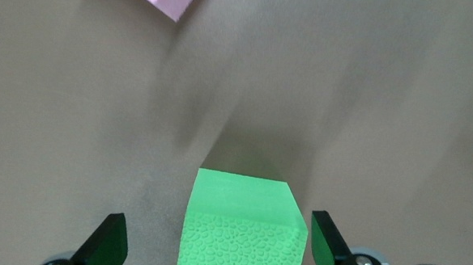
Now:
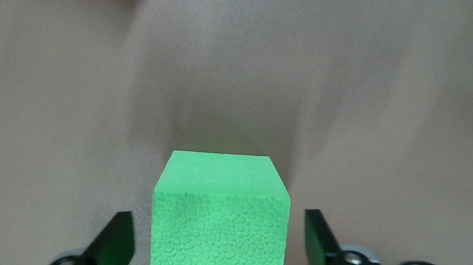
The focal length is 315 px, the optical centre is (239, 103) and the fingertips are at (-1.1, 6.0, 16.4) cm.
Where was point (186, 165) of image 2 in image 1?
[212, 185]
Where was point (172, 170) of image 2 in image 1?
[201, 190]
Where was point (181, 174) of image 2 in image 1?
[208, 195]
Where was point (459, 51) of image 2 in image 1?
out of view
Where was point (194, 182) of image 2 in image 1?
[221, 204]
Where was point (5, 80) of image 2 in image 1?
[53, 88]
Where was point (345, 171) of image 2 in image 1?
[356, 203]
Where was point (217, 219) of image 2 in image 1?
[240, 242]
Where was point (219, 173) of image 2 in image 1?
[242, 197]
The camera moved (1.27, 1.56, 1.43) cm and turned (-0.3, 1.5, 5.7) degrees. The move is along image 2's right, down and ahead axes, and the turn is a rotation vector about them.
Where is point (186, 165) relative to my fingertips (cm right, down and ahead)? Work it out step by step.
Same point in image 1: (212, 185)
Lens distortion: small
Without the rotation = (212, 185) rotated by (0.3, -1.5, -5.7) degrees = (212, 186)
Parallax in x = 212 - 186 = 26 px
Pixels from centre = 212 - 239 = -27 px
Depth = (focal length × move right - pixels from centre × move ahead) / parallax = (315 × 1.27 - (-27) × 1.43) / 26 = (400.05 - (-38.61)) / 26 = 438.66 / 26 = 16.9 cm
Right of the camera = (x - centre x) × depth / focal length = (186 - 239) × 16.9 / 315 = -2.8 cm
Down from the camera = (y - centre y) × depth / focal length = (165 - 103) × 16.9 / 315 = 3.3 cm
Offset = (right, down, depth) - fingertips = (-2.8, 3.3, 16.9) - (-1.1, 6.0, 16.4) = (-1.7, -2.7, 0.5) cm
Is that point where the fingertips would close? no
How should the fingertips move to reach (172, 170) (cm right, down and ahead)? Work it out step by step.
Same point in image 1: (201, 190)
Lens distortion: small
Without the rotation = (201, 190) rotated by (0.3, -1.5, -5.7) degrees = (201, 192)
Parallax in x = 201 - 172 = 29 px
Pixels from centre = 201 - 239 = -38 px
Depth = (focal length × move right - pixels from centre × move ahead) / parallax = (315 × 1.27 - (-38) × 1.43) / 29 = (400.05 - (-54.34)) / 29 = 454.39 / 29 = 15.7 cm
Right of the camera = (x - centre x) × depth / focal length = (172 - 239) × 15.7 / 315 = -3.3 cm
Down from the camera = (y - centre y) × depth / focal length = (170 - 103) × 15.7 / 315 = 3.3 cm
Offset = (right, down, depth) - fingertips = (-3.3, 3.3, 15.7) - (-1.1, 6.0, 16.4) = (-2.2, -2.7, -0.7) cm
Is that point where the fingertips would close? no
